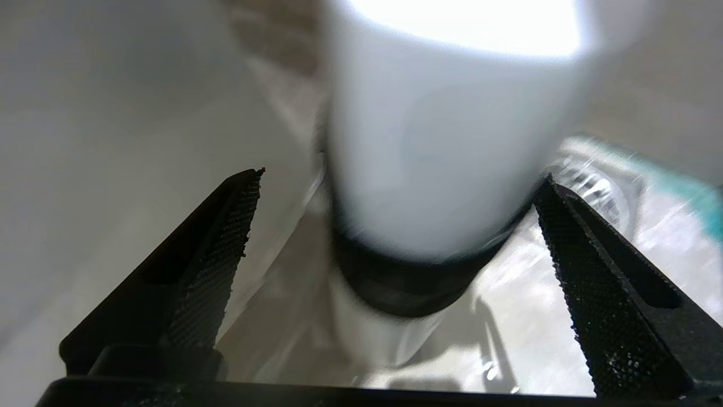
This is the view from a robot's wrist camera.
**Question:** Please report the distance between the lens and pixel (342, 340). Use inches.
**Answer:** approx. 8.8 in

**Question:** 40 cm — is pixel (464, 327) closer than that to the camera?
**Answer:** yes

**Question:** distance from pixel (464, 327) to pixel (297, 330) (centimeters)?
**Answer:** approx. 11.3 cm

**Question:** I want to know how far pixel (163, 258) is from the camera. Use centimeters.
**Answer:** approx. 8.2 cm

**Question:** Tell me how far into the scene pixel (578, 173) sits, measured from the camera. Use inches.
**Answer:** approx. 13.6 in

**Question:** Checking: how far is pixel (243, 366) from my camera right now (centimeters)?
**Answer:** approx. 22.6 cm

